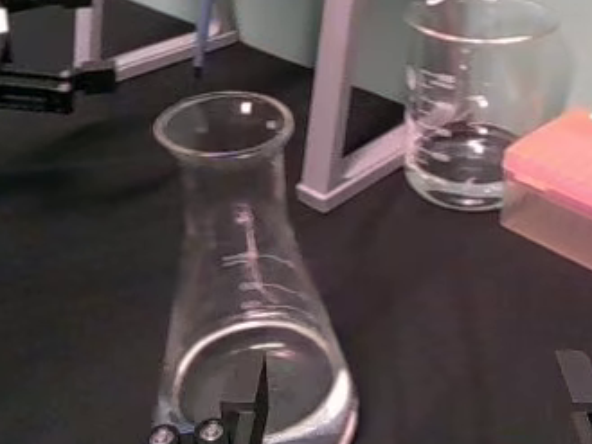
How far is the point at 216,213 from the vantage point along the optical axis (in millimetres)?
240

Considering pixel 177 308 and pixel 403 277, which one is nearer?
pixel 177 308

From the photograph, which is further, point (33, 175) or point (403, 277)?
point (33, 175)

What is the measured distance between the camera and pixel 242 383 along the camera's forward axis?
156 mm

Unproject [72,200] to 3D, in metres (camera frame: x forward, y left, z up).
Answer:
(0.480, 0.144, 0.015)

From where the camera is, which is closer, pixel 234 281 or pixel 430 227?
pixel 234 281

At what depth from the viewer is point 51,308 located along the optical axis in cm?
39.3

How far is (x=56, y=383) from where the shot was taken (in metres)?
0.349

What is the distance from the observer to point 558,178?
387 mm

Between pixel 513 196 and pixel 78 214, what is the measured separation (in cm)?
27.1

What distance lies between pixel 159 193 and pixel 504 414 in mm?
270

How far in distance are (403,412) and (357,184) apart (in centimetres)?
18.1

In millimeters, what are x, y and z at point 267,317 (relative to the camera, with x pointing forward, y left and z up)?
(253, 9, -32)

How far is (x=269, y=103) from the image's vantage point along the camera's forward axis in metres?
0.251

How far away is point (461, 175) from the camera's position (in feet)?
1.422

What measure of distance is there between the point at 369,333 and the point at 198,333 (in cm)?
12.9

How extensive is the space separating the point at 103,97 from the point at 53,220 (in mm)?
181

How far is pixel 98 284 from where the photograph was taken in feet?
1.333

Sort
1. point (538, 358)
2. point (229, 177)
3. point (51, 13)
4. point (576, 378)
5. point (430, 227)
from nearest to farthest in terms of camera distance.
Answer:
point (576, 378) < point (229, 177) < point (538, 358) < point (430, 227) < point (51, 13)

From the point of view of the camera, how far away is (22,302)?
0.399m

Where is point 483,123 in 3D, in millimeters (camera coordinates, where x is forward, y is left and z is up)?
(411, -112, 59)

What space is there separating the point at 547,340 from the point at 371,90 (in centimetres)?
31.2

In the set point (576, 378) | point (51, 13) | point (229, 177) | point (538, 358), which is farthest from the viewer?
point (51, 13)
